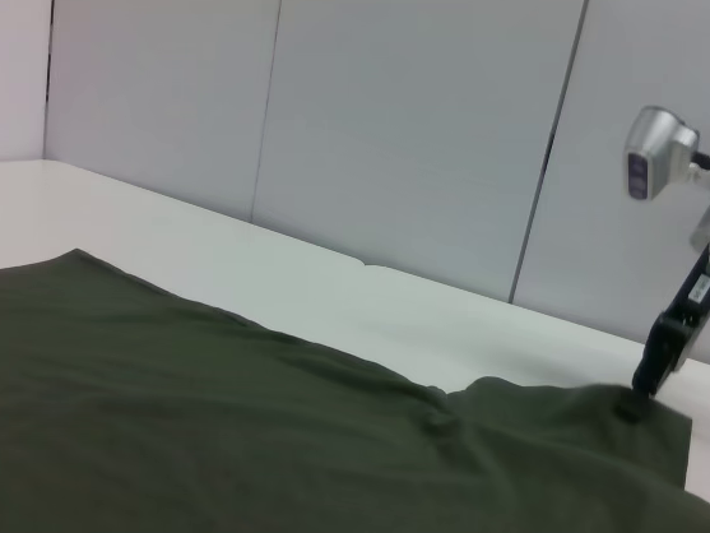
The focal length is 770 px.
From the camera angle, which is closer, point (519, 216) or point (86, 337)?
point (86, 337)

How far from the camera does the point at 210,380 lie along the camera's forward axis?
0.590 meters

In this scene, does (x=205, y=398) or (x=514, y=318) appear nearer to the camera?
(x=205, y=398)

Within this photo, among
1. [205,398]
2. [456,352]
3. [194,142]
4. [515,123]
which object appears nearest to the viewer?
[205,398]

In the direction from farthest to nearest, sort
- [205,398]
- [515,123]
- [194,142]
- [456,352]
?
[194,142]
[515,123]
[456,352]
[205,398]

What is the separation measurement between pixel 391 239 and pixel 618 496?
0.531 metres

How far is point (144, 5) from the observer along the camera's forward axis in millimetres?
1084

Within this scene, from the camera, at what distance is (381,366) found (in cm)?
65.5

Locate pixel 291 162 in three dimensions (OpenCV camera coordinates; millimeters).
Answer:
(-85, -140, 1039)

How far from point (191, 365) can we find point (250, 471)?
153mm

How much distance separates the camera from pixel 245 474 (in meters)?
0.476

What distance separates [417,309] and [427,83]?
27.6cm

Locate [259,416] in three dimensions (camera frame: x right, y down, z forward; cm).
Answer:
(-6.8, 10.7, 55.0)

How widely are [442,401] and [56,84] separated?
0.860 meters

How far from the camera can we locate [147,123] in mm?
1126

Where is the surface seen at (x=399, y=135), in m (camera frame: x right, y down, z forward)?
(0.055, -0.161, 0.962)

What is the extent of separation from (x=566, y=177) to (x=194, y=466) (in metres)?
0.573

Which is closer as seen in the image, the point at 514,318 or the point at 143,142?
the point at 514,318

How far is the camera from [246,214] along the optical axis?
1088 mm

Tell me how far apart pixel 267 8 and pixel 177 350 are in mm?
549

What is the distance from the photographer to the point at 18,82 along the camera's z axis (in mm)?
1135

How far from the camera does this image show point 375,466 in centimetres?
51.4

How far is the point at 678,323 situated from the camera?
0.635 meters
